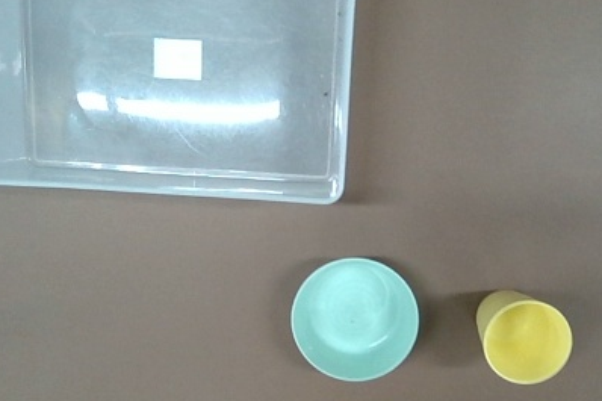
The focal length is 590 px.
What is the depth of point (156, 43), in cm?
54.1
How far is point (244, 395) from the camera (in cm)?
60.8
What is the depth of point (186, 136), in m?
0.558
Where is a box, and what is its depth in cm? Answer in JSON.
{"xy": [347, 59], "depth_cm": 45.1}
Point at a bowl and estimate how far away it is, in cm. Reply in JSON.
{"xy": [356, 318], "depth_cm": 59.0}
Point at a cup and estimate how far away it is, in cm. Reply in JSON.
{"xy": [527, 338], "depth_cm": 57.5}
